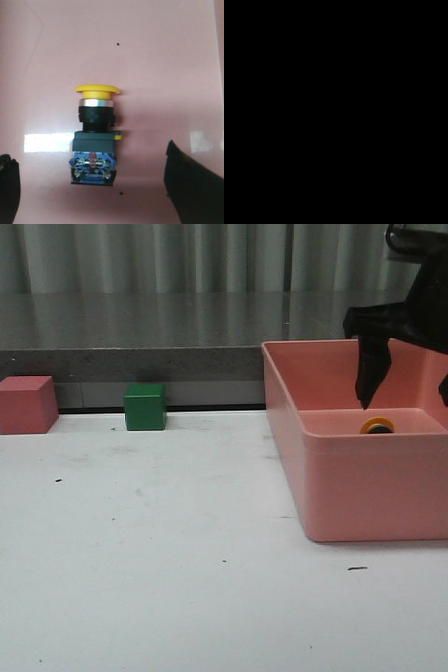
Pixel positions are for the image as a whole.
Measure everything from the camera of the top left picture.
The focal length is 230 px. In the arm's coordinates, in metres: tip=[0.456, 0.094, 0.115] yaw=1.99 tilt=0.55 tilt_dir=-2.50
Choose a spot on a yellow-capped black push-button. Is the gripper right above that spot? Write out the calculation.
Yellow-capped black push-button: pixel (94, 135)
Going straight down, the gripper lands at: (102, 161)
Gap right in the picture ≈ -0.005 m
Gap up in the picture ≈ 0.020 m
Picture right, in the arm's axes = (cos(yaw), sin(yaw)) = (cos(1.99), sin(1.99)) = (-0.407, 0.913)
Picture up, in the arm's axes = (-sin(yaw), cos(yaw)) = (-0.913, -0.407)
Move = gap right * picture right + gap up * picture up = -0.005 * (-0.407, 0.913) + 0.020 * (-0.913, -0.407) = (-0.016, -0.013) m
New position = tip + move = (0.456, 0.094) + (-0.016, -0.013) = (0.440, 0.081) m
Length of the move = sqrt((-0.016)^2 + (-0.013)^2) = 0.021 m
Lined up (within 0.02 m)? 0.021 >= 0.02, so no
